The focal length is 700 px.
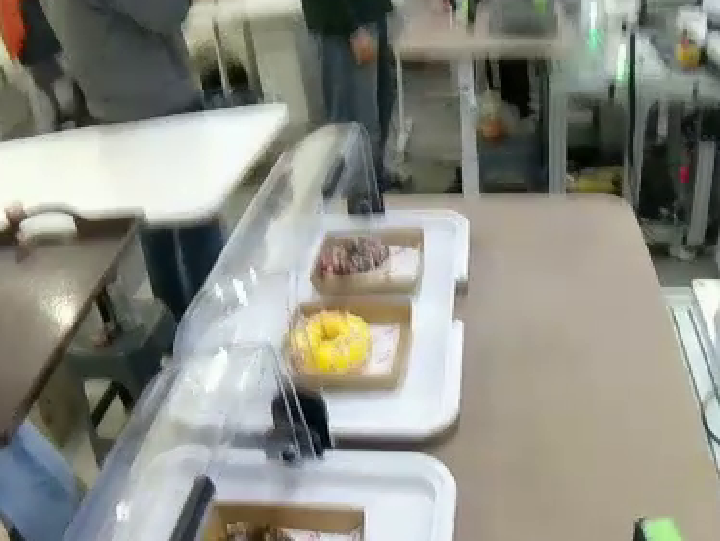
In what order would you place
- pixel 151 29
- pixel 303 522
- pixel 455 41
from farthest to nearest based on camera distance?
pixel 455 41
pixel 151 29
pixel 303 522

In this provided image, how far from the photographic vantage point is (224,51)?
393.0 cm

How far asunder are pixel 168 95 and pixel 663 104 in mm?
2070

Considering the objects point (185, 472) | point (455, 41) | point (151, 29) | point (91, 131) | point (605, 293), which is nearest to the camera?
point (185, 472)

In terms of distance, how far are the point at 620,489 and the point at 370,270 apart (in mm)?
433

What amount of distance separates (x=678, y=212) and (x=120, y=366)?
6.814 feet

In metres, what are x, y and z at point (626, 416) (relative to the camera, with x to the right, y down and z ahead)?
(0.274, 0.146, 0.670)

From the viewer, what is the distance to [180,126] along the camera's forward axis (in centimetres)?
168.1

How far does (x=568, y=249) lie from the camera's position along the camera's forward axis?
3.126 ft

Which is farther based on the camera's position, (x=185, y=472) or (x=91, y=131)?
(x=91, y=131)

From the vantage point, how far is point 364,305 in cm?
85.2

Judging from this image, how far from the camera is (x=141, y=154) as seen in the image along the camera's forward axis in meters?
1.545

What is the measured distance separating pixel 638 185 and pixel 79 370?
6.591 feet

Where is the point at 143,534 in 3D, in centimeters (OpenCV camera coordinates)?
(-13.0, 15.4, 38.1)

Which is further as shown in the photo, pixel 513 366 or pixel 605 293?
pixel 605 293

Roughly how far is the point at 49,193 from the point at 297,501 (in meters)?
1.111

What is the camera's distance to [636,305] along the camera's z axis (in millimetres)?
827

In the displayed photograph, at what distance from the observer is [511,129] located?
8.342 feet

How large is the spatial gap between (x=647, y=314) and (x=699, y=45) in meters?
1.895

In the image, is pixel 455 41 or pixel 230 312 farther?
pixel 455 41

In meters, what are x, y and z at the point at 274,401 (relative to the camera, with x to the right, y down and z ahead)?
(-0.082, 0.123, 0.652)

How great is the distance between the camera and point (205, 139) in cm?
157.3

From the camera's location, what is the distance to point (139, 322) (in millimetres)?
1808
